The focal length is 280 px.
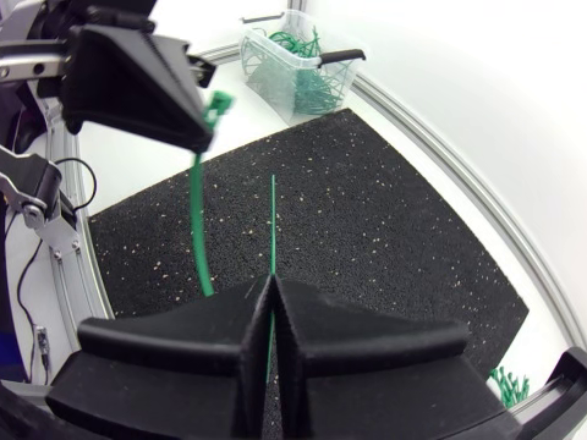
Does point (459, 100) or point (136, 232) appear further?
point (459, 100)

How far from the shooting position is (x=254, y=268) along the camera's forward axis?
385 millimetres

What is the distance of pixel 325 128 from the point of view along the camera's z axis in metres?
0.55

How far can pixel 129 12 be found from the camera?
102 millimetres

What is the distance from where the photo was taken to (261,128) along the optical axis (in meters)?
0.55

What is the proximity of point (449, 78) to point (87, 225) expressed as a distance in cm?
75.3

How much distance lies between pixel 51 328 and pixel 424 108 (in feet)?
2.82

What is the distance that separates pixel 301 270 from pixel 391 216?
18.6 centimetres

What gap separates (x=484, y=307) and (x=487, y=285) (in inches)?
1.71

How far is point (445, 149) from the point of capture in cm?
53.9

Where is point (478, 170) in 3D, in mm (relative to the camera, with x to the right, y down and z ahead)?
(414, -103, 513)

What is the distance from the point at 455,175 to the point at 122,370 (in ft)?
2.10

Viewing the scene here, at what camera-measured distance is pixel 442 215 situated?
46.9 centimetres

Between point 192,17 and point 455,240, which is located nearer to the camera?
point 455,240

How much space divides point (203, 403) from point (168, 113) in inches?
4.23

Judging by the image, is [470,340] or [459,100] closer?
[470,340]

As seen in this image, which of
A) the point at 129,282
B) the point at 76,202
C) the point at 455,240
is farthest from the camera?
the point at 455,240

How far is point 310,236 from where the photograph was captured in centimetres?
42.1

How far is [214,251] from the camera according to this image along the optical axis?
391mm

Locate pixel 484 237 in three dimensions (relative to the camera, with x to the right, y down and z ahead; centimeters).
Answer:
(39.3, 4.1, 47.2)

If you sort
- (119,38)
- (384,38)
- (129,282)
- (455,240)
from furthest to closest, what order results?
(384,38)
(455,240)
(129,282)
(119,38)

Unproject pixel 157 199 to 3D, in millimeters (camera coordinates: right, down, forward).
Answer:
(-225, -32, 421)

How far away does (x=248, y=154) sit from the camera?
1.610ft
